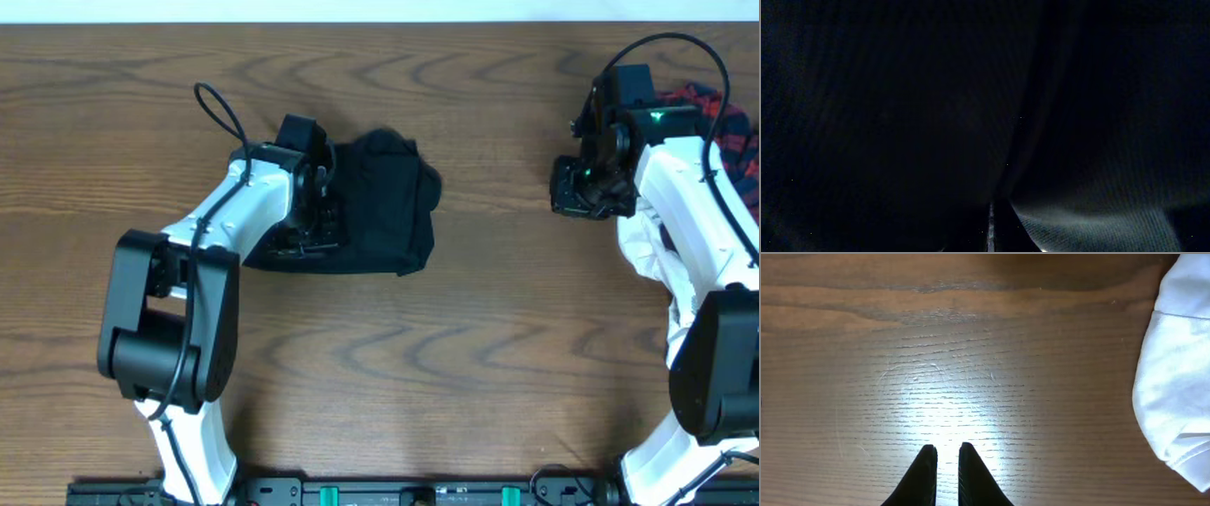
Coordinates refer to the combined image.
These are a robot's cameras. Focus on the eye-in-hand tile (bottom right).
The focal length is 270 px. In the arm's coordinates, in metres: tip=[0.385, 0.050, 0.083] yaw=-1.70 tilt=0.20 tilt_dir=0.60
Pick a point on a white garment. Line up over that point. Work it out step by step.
White garment: at (1180, 385)
Going straight down, the gripper lands at: (966, 380)
Error right in the image ≈ 0.122 m
Error up in the image ≈ 0.009 m
Image right, in the arm's axes = (cos(yaw), sin(yaw)) = (cos(-1.70), sin(-1.70)) = (-0.129, -0.992)
Image up, in the arm's axes = (-sin(yaw), cos(yaw)) = (0.992, -0.129)
Move = error right * image right + error up * image up = 0.122 * (-0.129, -0.992) + 0.009 * (0.992, -0.129) = (-0.007, -0.122) m
Goal = tip + move = (0.385, 0.050) + (-0.007, -0.122) = (0.378, -0.072) m
Distance to move = sqrt((-0.007)^2 + (-0.122)^2) = 0.122 m
Lined up before moving (within 0.02 m)? 0.122 >= 0.02, so no
